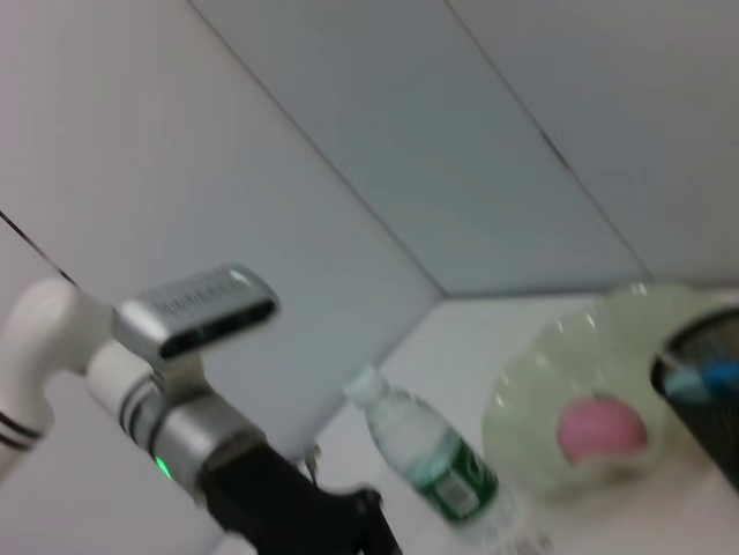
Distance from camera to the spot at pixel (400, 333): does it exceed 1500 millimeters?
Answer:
Nope.
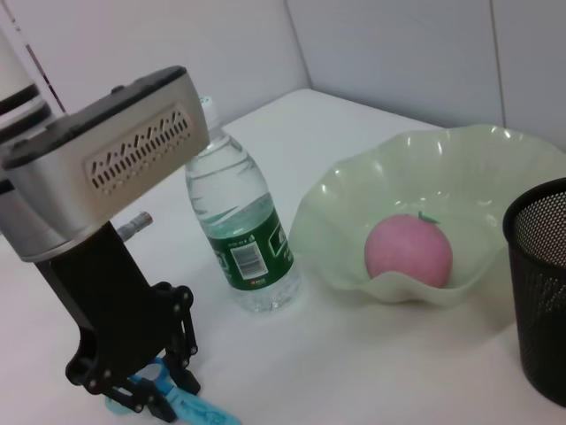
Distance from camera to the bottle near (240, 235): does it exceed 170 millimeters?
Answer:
Yep.
